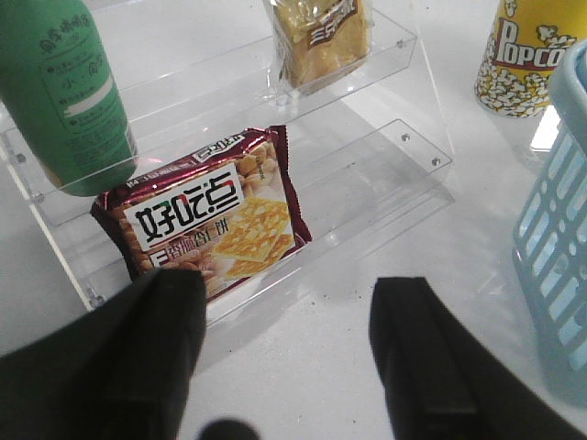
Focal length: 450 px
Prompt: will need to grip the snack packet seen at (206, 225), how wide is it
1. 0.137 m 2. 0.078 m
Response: 1

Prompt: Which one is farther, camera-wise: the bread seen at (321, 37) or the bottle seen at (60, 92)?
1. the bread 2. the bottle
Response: 1

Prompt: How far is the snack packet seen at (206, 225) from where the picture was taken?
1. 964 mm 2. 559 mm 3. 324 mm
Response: 3

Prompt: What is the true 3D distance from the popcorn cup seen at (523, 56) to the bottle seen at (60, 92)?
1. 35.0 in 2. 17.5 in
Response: 2

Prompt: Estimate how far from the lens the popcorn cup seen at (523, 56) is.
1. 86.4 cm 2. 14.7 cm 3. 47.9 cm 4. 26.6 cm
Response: 3

